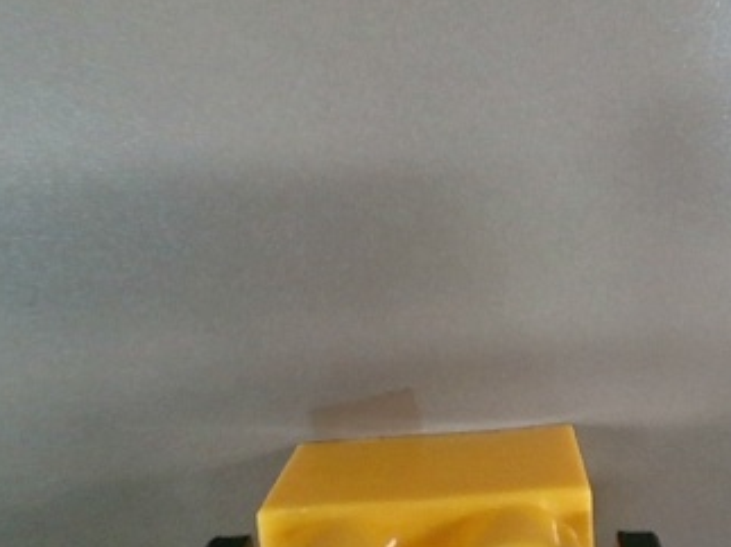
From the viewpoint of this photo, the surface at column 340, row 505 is 166 millimeters away.
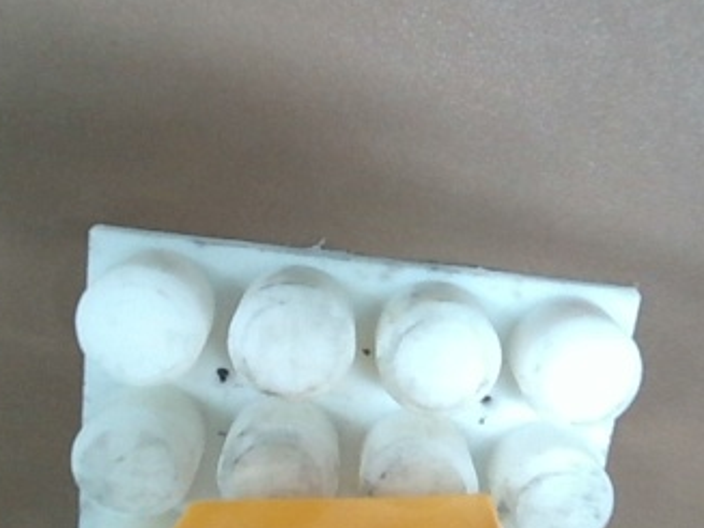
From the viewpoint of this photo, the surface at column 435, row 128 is 188 millimeters away.
